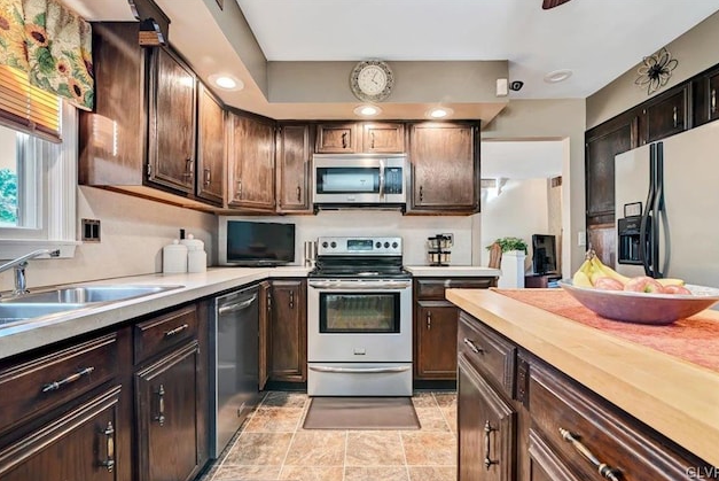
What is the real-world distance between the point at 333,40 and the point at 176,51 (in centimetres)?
96

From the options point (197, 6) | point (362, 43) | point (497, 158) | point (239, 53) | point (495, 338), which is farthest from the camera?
point (497, 158)

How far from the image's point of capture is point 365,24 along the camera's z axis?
211 cm

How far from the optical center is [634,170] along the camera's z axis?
2158 millimetres

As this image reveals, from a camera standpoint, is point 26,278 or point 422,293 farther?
point 422,293

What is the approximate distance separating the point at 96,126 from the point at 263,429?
1874mm

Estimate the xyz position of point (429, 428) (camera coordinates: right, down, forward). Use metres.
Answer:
(0.43, 1.16, 2.12)

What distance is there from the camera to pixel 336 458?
6.00ft

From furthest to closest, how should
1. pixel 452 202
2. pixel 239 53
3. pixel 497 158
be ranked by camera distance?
1. pixel 497 158
2. pixel 452 202
3. pixel 239 53

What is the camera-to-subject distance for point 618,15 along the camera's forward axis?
2042 millimetres

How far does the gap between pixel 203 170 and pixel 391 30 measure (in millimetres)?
1496

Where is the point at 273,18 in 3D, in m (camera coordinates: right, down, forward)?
(-0.51, -1.30, 2.05)

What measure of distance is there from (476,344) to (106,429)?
46.0 inches

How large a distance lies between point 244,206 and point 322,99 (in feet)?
3.31

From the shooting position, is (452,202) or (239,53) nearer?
(239,53)

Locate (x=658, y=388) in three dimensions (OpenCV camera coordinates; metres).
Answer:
(0.39, 0.19, 0.45)

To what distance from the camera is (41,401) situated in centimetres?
82

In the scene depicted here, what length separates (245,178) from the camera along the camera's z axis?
274 cm

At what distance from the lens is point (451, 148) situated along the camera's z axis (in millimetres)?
2854

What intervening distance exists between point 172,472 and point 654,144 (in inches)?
115

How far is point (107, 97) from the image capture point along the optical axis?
5.48ft

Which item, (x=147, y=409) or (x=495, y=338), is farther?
(x=147, y=409)

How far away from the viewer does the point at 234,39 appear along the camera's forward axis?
6.15ft
